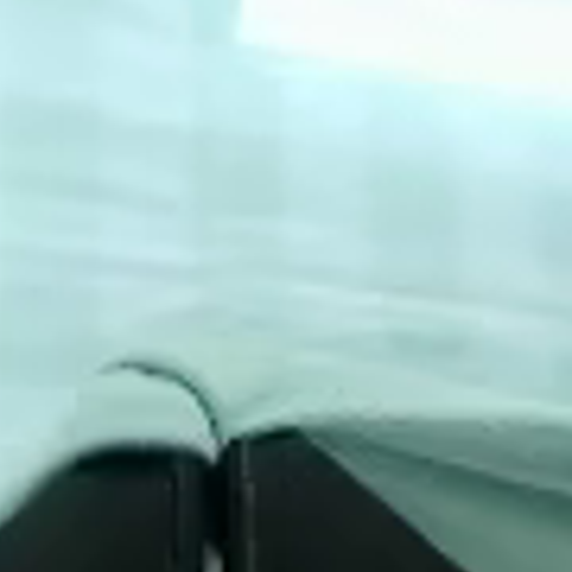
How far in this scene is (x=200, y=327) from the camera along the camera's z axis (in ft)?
1.82

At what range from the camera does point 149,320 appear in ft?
1.80

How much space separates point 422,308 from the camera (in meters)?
0.59

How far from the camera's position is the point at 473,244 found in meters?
0.61

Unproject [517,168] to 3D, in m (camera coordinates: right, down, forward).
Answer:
(0.096, -0.049, 0.636)

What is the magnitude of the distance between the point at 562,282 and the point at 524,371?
4.6 cm

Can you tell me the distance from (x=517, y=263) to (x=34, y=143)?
0.20 meters

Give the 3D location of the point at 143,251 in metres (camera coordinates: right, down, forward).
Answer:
(-0.052, -0.013, 0.559)

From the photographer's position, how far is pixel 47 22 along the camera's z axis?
57.8 cm

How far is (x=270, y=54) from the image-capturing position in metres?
0.61

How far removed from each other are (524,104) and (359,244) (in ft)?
0.36

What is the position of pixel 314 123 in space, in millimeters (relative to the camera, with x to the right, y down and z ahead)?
(11, -65, 607)

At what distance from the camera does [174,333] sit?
0.55 meters

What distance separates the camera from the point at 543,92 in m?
0.66

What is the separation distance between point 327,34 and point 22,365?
196 millimetres

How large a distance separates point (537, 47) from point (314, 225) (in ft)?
0.48

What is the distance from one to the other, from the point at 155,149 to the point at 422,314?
0.395 ft

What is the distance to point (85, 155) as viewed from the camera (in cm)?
56.5
